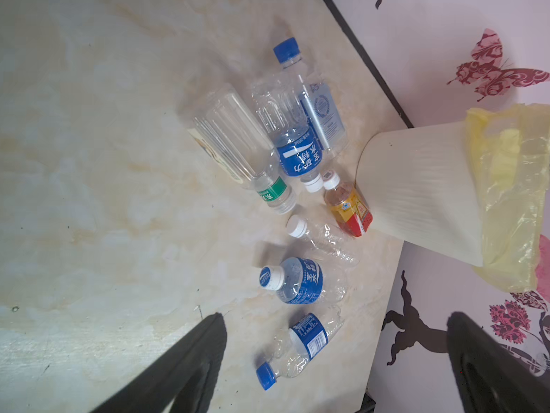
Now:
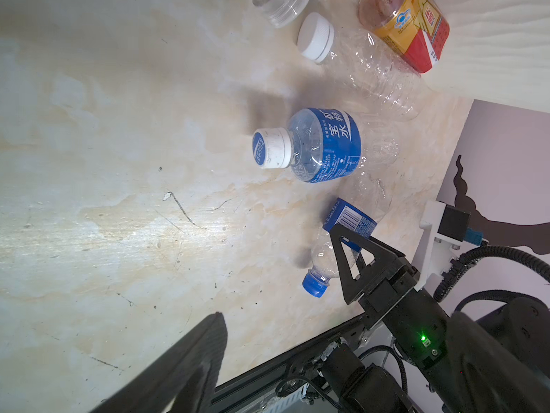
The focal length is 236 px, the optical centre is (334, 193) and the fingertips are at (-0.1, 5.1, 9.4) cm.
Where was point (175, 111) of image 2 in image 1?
[215, 256]
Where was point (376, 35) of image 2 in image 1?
[331, 211]
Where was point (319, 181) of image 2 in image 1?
[293, 304]
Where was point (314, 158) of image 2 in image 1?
[294, 289]
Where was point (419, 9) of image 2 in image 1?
[355, 204]
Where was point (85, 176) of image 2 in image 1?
[159, 295]
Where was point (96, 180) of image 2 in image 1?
[164, 298]
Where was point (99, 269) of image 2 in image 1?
[141, 361]
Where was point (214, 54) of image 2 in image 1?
[242, 225]
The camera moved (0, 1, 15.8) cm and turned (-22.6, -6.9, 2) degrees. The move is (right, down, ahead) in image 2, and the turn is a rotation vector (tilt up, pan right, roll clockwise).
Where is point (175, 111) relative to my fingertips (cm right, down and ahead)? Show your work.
In image 1: (215, 256)
Lens distortion: small
Without the rotation = (215, 256) rotated by (22.6, 6.9, -2) degrees = (252, 164)
Parallax in x = 252 − 175 = 77 px
Pixels from centre = 252 − 334 = -82 px
Depth = (focal length × move right − pixels from centre × move ahead) / parallax = (236 × 0 − (-82) × 15.8) / 77 = (0 − (-1295.6)) / 77 = 1295.6 / 77 = 16.8 cm
Right of the camera ≈ -11.3 cm
Down from the camera ≈ -5.5 cm
From the fingertips = (right, down, depth) − fingertips = (-11.3, -5.5, 16.8) − (-0.1, 5.1, 9.4) = (-11.2, -10.6, 7.4) cm
Between the fingers? no
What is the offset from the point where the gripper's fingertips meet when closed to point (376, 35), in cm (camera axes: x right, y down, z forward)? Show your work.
In image 1: (331, 211)
Lens distortion: small, but non-square pixels can throw off triangulation
Depth ≈ 23.4 cm
Right of the camera ≈ 4.2 cm
Down from the camera ≈ -14.6 cm
From the fingertips = (right, down, depth) − fingertips = (4.2, -14.6, 23.4) − (-0.1, 5.1, 9.4) = (4.3, -19.7, 14.0) cm
Between the fingers? no
